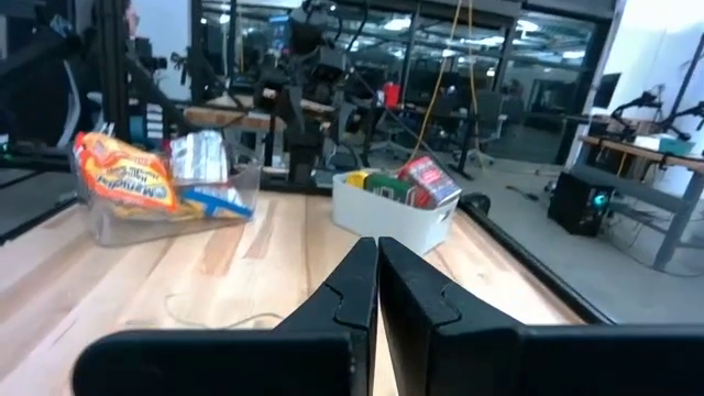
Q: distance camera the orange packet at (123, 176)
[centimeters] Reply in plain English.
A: It's 47 cm away.
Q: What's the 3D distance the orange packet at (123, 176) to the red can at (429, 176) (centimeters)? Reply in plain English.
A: Straight line: 43 cm.
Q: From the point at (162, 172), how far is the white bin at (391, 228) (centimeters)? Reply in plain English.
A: That's roughly 35 cm.
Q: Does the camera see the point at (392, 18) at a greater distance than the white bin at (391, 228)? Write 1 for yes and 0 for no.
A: 1
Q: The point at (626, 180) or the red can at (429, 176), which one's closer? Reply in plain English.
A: Closer: the red can at (429, 176)
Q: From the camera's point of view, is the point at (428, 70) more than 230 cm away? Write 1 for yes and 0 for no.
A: 1
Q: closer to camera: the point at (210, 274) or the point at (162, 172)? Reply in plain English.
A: The point at (210, 274), I think.
